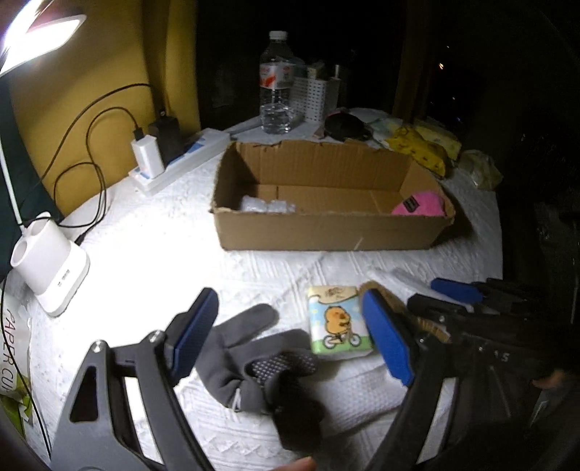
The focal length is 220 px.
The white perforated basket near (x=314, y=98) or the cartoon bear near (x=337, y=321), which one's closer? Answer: cartoon bear
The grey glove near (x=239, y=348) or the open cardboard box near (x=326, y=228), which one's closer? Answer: grey glove
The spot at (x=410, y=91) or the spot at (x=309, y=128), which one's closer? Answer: spot at (x=309, y=128)
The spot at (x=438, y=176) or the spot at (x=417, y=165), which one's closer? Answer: spot at (x=417, y=165)
